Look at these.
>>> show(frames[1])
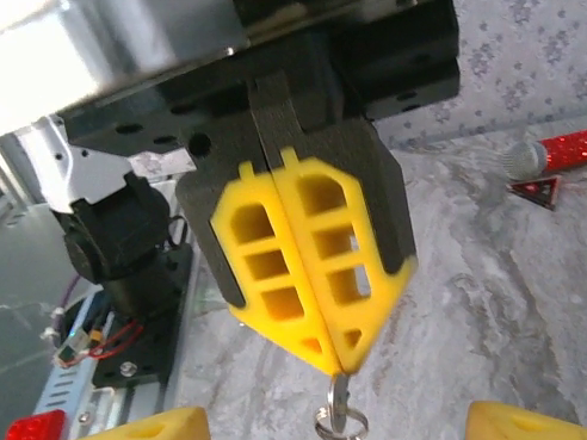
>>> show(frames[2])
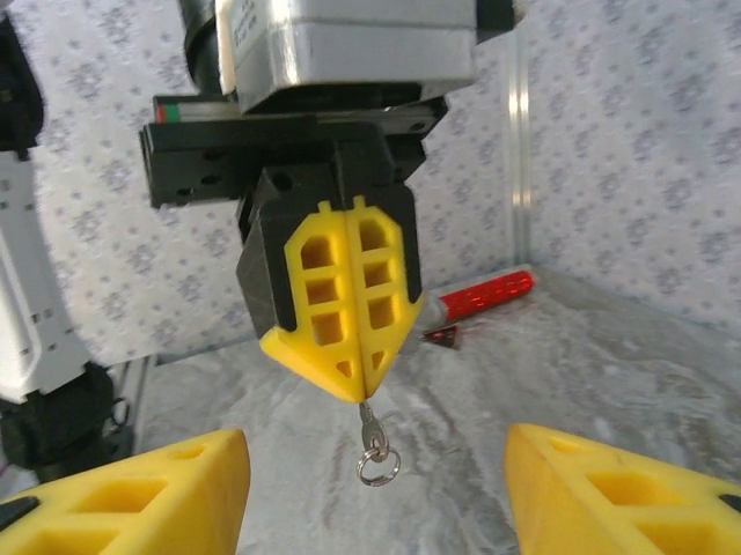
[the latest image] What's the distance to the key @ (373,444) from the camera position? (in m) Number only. 0.148
